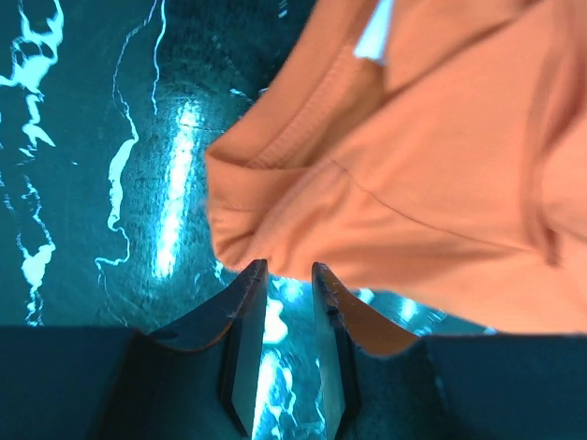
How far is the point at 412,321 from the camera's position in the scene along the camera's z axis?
0.221m

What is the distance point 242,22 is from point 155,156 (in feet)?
0.232

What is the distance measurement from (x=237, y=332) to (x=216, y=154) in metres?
0.109

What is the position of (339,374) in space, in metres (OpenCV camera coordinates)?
(0.009, 0.031, 0.072)

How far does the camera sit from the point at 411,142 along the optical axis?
16.7 cm

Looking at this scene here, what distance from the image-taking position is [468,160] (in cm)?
17.4

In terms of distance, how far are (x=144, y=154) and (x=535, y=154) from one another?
0.611ft

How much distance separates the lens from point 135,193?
17.7 cm

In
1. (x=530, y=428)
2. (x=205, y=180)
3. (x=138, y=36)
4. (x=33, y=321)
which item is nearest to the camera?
(x=530, y=428)

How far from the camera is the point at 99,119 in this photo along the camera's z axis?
163 millimetres

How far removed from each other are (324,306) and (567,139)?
0.153 m

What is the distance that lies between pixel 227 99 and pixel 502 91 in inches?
4.80

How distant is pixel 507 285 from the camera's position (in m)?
0.203

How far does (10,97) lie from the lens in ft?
0.513

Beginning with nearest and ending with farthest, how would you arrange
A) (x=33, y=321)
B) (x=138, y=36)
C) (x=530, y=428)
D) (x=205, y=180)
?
(x=530, y=428) < (x=138, y=36) < (x=205, y=180) < (x=33, y=321)

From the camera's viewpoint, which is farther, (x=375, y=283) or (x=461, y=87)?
(x=375, y=283)

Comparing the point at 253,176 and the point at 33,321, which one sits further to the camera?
the point at 33,321

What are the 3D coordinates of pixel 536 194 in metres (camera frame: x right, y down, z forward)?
(0.124, -0.013, 0.185)

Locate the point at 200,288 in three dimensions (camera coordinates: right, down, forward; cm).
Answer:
(-5.1, 3.8, 20.1)

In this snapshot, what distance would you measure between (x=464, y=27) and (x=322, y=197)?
0.091 metres

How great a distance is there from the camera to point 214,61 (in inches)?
6.18

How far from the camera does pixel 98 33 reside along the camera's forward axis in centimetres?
14.9

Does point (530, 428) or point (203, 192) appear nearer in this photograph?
point (530, 428)
